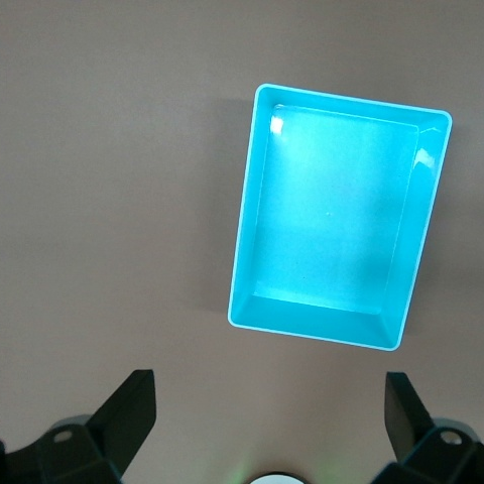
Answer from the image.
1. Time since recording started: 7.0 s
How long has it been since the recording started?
7.0 seconds
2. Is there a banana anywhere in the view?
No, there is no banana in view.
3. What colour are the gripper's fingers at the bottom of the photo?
The gripper's fingers are black.
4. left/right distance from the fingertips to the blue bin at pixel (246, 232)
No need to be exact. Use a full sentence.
Taken left-right from the claw, the blue bin at pixel (246, 232) is located 2 inches left.
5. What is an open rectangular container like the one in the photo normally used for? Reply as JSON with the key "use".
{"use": "holding or storing small items"}
